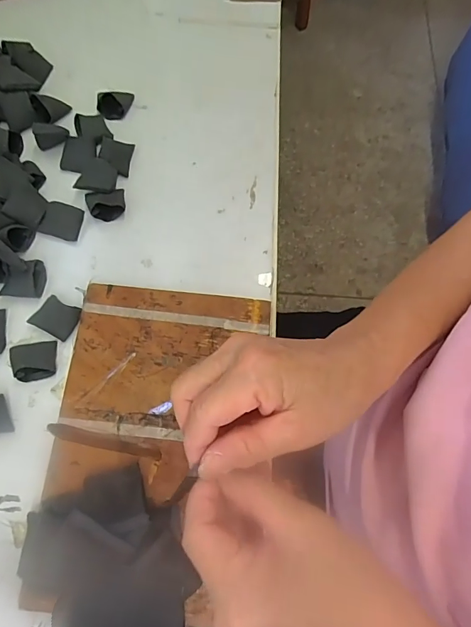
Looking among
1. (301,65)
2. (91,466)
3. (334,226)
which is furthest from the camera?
(301,65)

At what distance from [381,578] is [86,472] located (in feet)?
0.77

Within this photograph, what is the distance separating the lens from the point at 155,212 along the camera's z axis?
1.439 ft

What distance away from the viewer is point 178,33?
542 millimetres

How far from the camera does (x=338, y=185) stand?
1.40 meters

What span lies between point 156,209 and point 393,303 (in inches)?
10.70

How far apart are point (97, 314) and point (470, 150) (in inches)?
51.60

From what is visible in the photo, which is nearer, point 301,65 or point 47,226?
point 47,226

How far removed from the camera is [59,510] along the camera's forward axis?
1.000ft

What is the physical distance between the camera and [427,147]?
58.71 inches

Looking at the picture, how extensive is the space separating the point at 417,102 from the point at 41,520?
176.7 centimetres

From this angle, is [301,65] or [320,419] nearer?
[320,419]

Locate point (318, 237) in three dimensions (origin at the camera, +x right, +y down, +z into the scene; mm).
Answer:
(255, -239, 1339)

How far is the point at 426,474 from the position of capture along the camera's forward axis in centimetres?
26.6

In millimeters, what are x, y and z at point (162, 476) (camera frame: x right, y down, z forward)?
(-61, 135, 326)

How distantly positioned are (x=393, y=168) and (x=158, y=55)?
3.658 ft

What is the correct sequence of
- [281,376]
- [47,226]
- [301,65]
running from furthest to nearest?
[301,65] → [47,226] → [281,376]

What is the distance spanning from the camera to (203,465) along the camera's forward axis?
0.20 m

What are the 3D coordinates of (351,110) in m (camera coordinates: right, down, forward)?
(0.406, -0.724, 1.547)

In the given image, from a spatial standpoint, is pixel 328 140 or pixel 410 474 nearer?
pixel 410 474

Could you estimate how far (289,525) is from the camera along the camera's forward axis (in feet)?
0.61

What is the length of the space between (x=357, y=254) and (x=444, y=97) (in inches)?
25.97

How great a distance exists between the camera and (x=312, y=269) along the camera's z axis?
128.9cm
